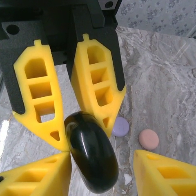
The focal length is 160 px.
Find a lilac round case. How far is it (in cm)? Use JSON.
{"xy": [120, 126], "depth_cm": 38.0}
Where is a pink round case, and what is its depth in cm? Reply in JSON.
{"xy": [149, 138], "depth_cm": 38.0}
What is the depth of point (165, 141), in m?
0.407
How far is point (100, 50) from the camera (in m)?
0.096
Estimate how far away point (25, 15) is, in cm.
8.9
